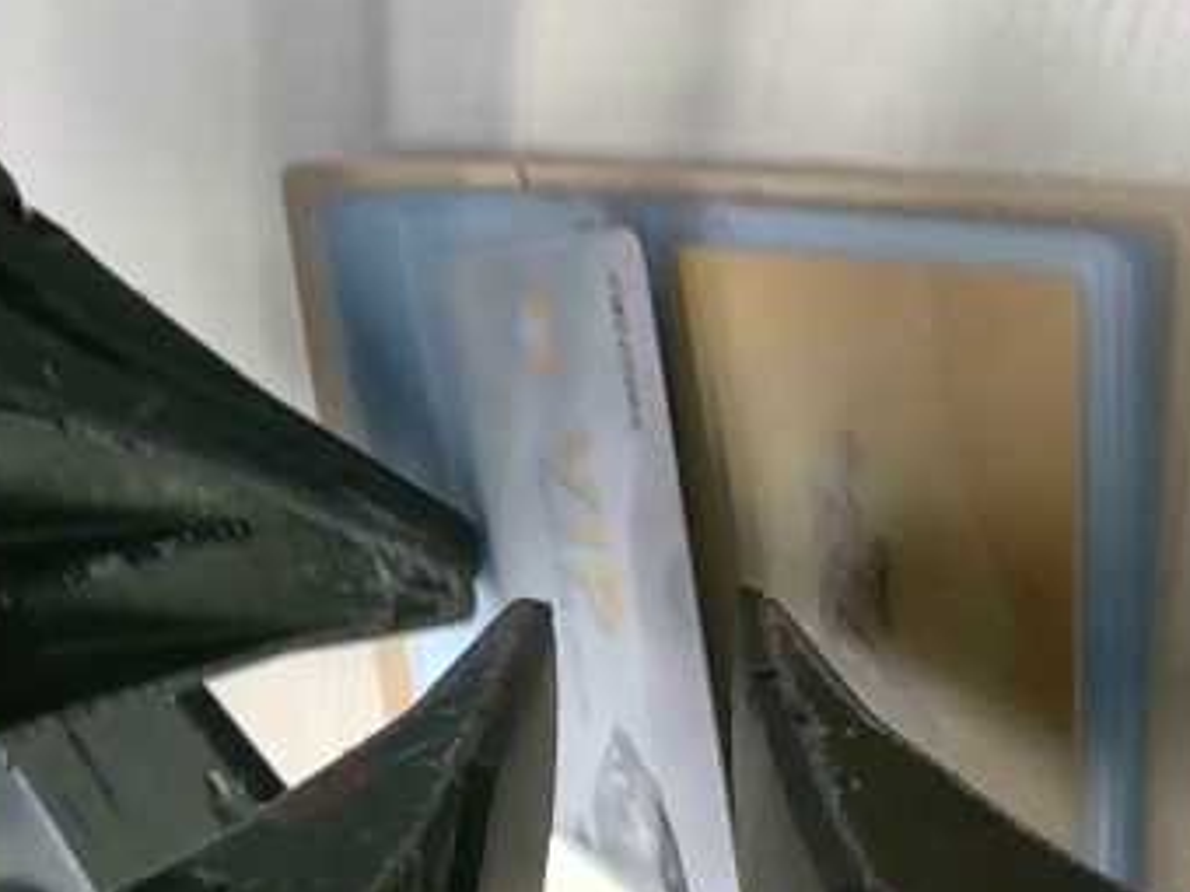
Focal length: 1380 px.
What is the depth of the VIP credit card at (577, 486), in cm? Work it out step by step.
Real size ≈ 8.9 cm
Edge pixels: (542, 243), (636, 890)
Apparent size = √((636 − 542)² + (890 − 243)²) = 654 px
Distance from the camera = focal length × real size ÷ apparent size = 1380 × 8.9 ÷ 654 = 18.8 cm
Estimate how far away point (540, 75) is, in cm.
18.0
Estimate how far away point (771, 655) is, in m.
0.12
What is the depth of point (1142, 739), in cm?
13.2
